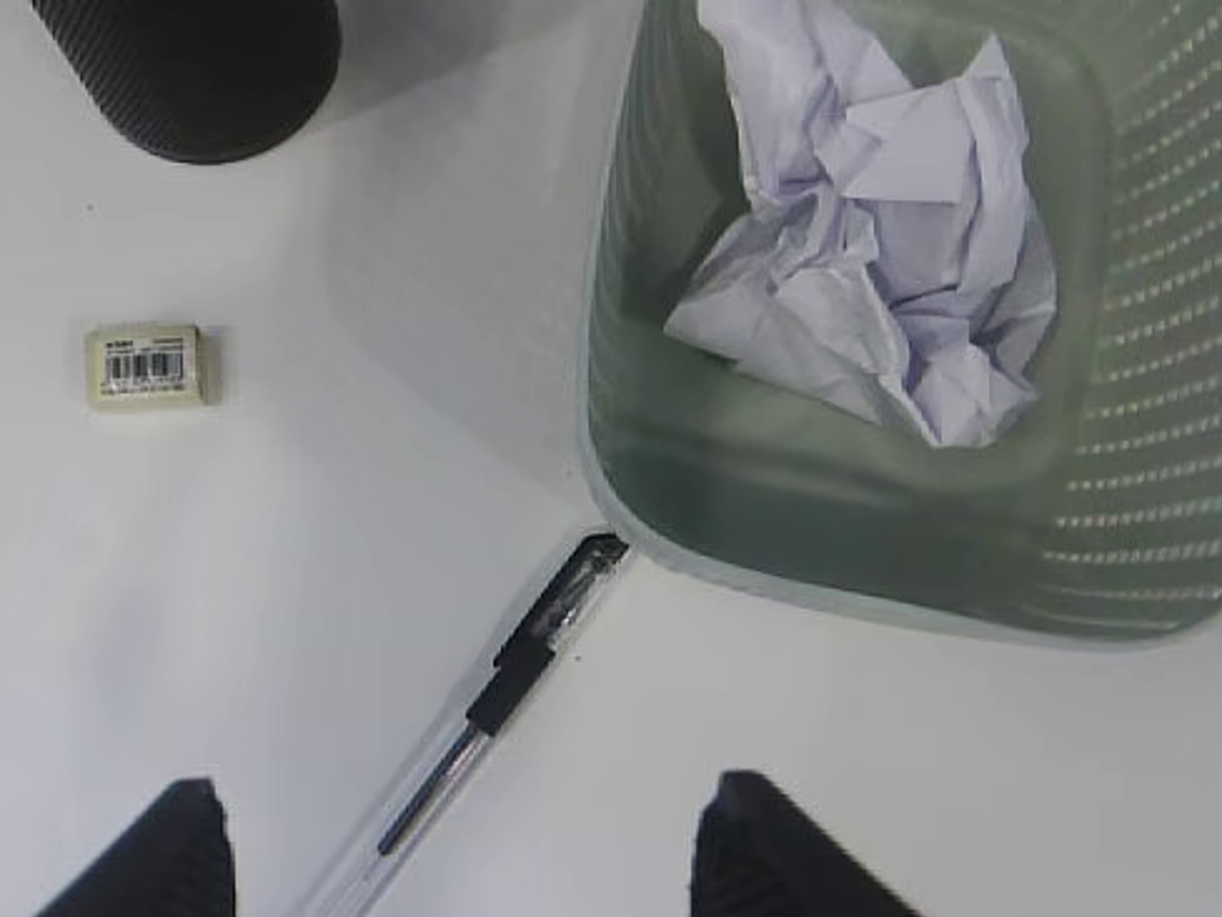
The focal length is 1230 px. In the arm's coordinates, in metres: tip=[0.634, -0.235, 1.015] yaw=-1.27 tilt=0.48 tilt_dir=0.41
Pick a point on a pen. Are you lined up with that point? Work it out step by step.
Pen: pixel (524, 662)
Spot straight below the gripper: (484, 683)
Error right in the image: about 0.011 m
Error up in the image: about 0.006 m
Image right, in the arm's axes = (cos(yaw), sin(yaw)) = (cos(-1.27), sin(-1.27)) = (0.296, -0.955)
Image up, in the arm's axes = (-sin(yaw), cos(yaw)) = (0.955, 0.296)
Move = error right * image right + error up * image up = 0.011 * (0.296, -0.955) + 0.006 * (0.955, 0.296) = (0.009, -0.009) m
Target = tip + move = (0.634, -0.235) + (0.009, -0.009) = (0.643, -0.244) m
Distance to move = sqrt(0.009^2 + (-0.009)^2) = 0.013 m
Lined up (within 0.02 m)? 0.013 < 0.02, so yes
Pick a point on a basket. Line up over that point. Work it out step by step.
Basket: pixel (837, 539)
Spot straight below the gripper: (484, 683)
Error right in the image: about 0.100 m
Error up in the image: about 0.040 m
Image right, in the arm's axes = (cos(yaw), sin(yaw)) = (cos(-1.27), sin(-1.27)) = (0.296, -0.955)
Image up, in the arm's axes = (-sin(yaw), cos(yaw)) = (0.955, 0.296)
Move = error right * image right + error up * image up = 0.100 * (0.296, -0.955) + 0.040 * (0.955, 0.296) = (0.068, -0.084) m
Target = tip + move = (0.634, -0.235) + (0.068, -0.084) = (0.702, -0.319) m
Distance to move = sqrt(0.068^2 + (-0.084)^2) = 0.108 m
Lined up before moving (within 0.02 m)? 0.108 >= 0.02, so no
